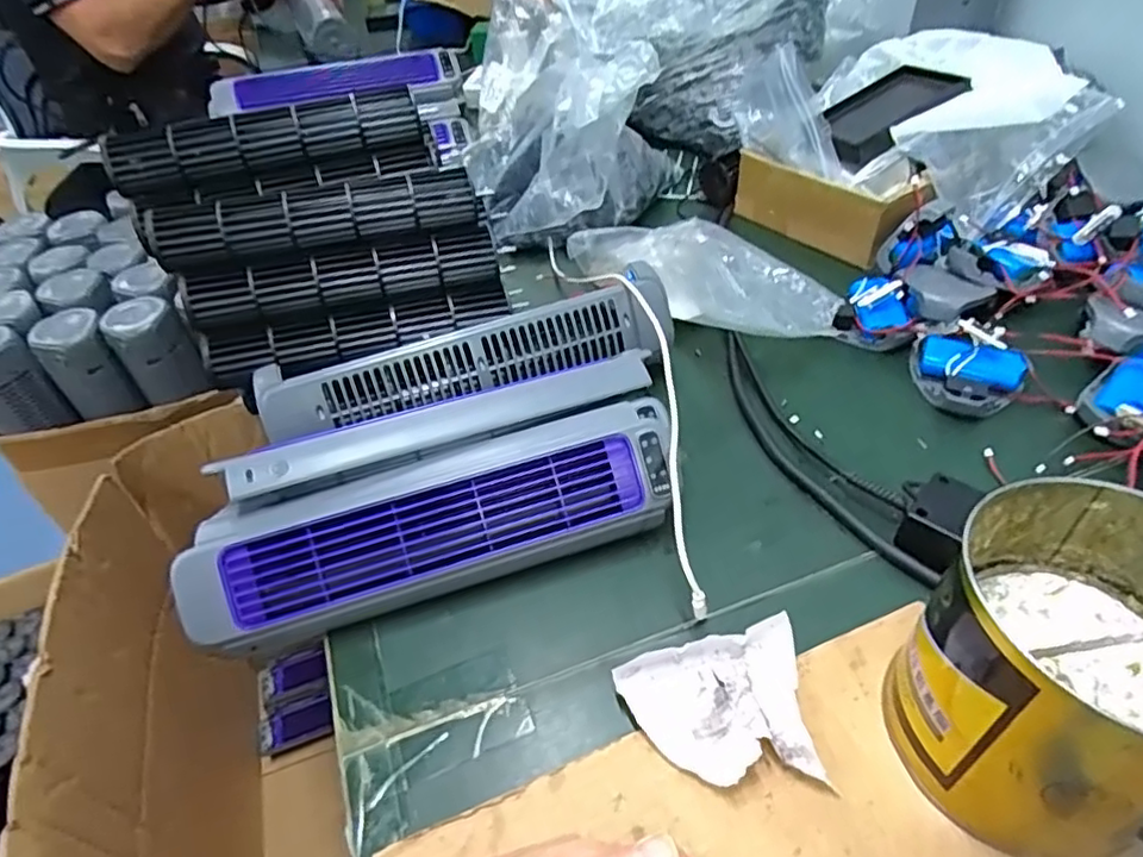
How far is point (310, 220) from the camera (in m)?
0.49
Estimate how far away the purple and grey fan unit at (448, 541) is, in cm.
44.0
